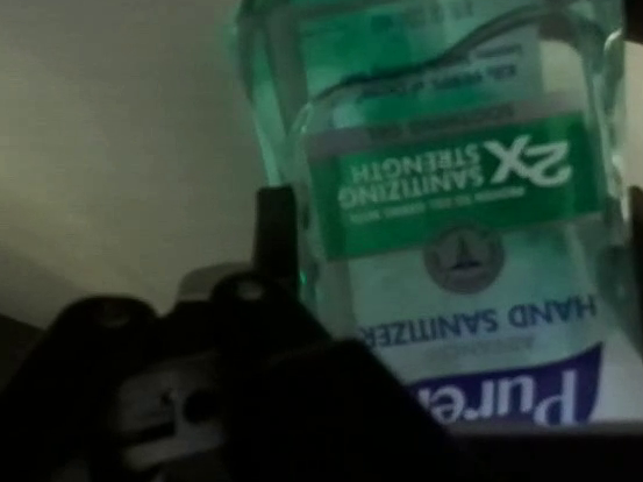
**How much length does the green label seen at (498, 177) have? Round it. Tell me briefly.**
From one end to the other, the green label seen at (498, 177) is roughly 0.05m.

